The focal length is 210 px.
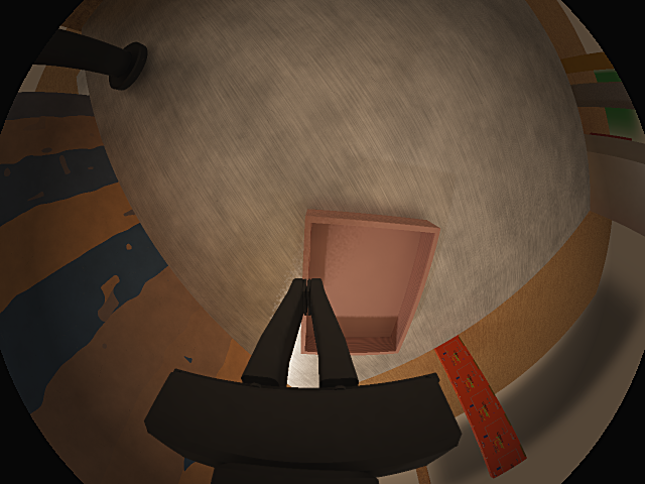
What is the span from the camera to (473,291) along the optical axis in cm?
31.2

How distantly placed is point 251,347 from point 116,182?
26.10 inches

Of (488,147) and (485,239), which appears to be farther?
(485,239)

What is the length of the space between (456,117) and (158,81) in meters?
0.434

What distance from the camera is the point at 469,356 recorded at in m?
1.104

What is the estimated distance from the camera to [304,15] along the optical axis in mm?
162

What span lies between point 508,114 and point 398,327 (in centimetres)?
40.0

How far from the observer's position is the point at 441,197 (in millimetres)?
253

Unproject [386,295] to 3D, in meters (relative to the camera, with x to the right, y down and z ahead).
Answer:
(0.097, 0.082, 0.304)

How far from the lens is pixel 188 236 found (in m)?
0.271

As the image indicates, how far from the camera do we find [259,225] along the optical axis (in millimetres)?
266

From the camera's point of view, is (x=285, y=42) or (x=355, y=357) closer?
(x=285, y=42)

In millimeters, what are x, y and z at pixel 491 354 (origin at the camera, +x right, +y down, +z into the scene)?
(1989, 1324, 1676)

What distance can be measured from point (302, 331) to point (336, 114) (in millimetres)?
288

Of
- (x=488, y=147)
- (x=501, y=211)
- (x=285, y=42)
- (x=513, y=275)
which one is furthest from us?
(x=513, y=275)

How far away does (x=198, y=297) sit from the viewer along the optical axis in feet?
1.018

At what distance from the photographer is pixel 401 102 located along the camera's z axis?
0.210 m

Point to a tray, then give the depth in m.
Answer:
(368,275), 0.291 m
